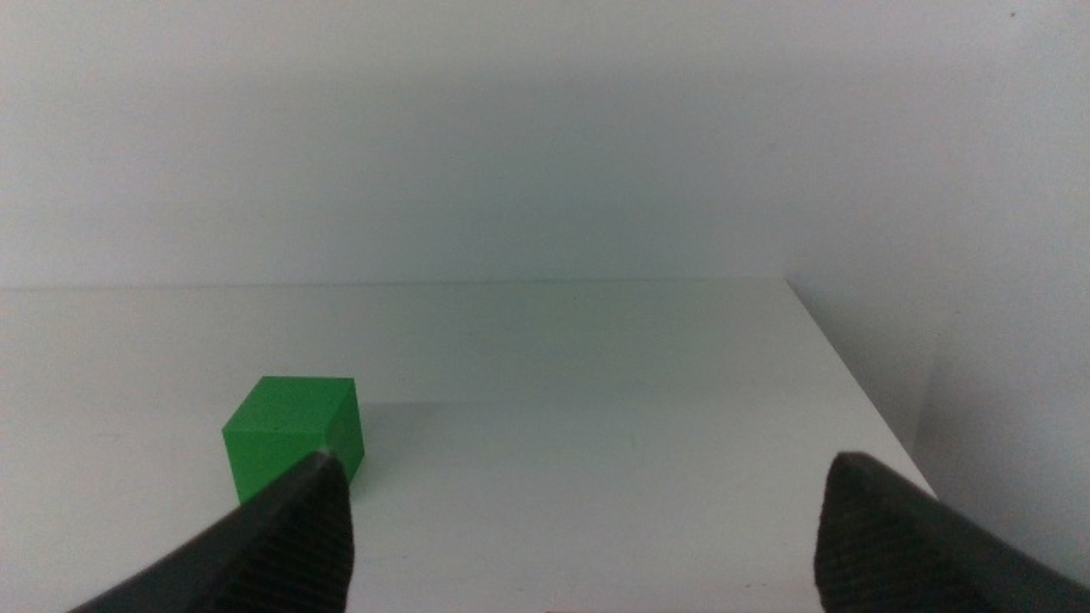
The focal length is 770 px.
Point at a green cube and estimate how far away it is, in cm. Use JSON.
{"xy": [293, 419], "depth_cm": 38.1}
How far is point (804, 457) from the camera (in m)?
0.437
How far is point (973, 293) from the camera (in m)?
0.638
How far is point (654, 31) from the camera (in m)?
0.567
